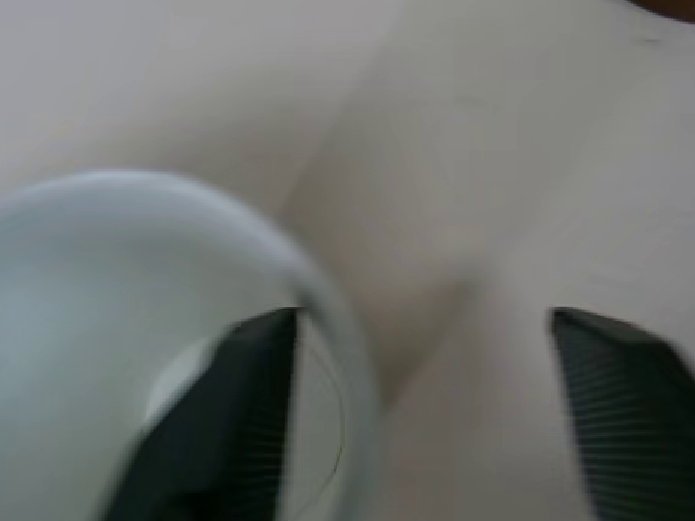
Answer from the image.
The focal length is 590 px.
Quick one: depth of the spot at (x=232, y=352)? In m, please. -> 0.080
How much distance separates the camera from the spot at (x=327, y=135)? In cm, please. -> 18.6
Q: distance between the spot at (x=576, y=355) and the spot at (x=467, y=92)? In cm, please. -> 10.8
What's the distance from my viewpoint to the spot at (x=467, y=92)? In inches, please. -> 7.0
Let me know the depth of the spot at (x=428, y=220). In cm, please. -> 17.1
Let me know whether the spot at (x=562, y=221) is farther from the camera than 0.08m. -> Yes.
